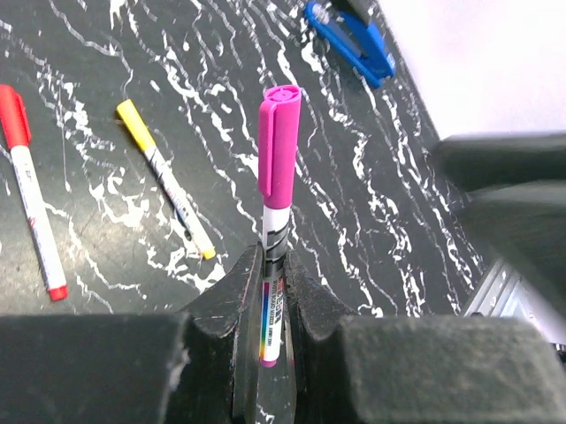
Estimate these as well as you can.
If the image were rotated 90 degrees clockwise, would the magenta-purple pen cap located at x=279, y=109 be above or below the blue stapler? above
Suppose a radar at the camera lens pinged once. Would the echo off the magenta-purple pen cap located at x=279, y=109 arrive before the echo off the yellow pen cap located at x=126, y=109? yes
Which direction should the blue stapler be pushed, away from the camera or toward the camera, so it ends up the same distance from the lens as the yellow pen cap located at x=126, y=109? toward the camera
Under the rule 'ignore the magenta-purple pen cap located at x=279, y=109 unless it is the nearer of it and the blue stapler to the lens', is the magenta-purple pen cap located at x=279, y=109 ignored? no
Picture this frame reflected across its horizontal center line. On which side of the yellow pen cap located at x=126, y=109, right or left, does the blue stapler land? right
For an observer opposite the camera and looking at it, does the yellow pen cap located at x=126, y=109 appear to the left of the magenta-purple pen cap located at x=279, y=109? no
